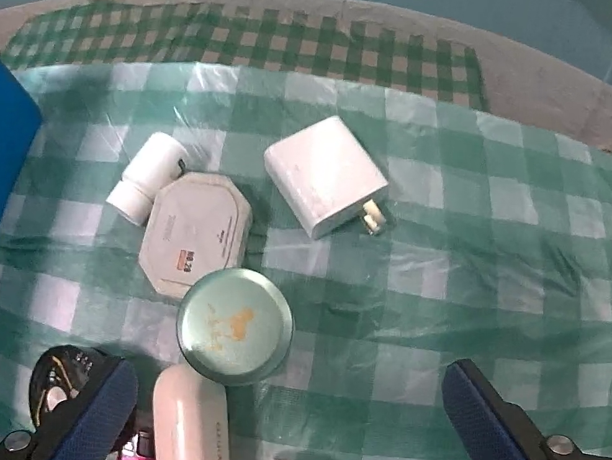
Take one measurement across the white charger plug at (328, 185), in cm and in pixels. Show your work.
Physical span ≈ 5.1 cm
Opposite edges: (291, 210), (370, 157)
Span in the image = √((370 − 291)² + (210 − 157)²) = 95 px
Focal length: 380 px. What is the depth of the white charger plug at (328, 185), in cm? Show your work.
Distance = focal length × physical span / span in the image = 380 × 5.1 / 95 = 20.4 cm
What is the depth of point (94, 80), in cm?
24.5
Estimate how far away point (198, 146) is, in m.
0.228
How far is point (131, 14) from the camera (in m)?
0.703
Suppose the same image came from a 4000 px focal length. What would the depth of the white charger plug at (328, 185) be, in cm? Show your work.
Distance = focal length × physical span / span in the image = 4000 × 5.1 / 95 = 214.7 cm
